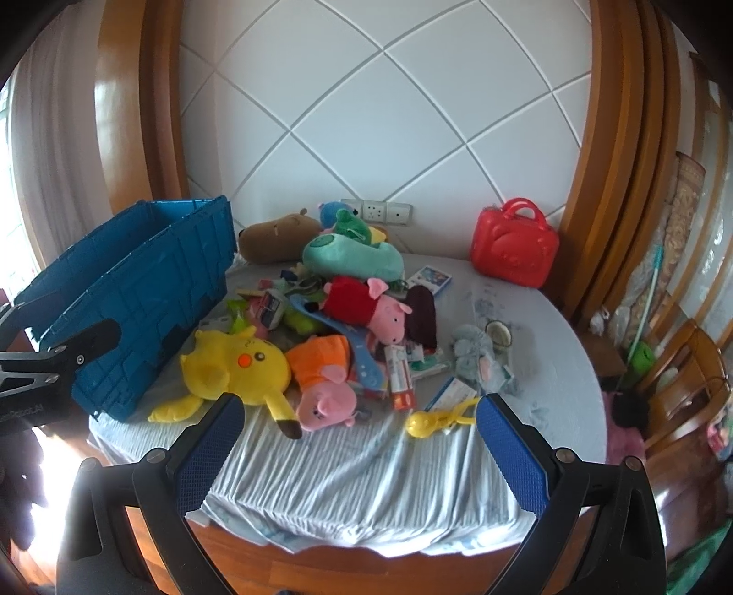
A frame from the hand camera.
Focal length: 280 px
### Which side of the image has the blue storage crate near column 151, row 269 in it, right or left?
Left.

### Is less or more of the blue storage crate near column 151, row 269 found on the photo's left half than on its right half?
More.

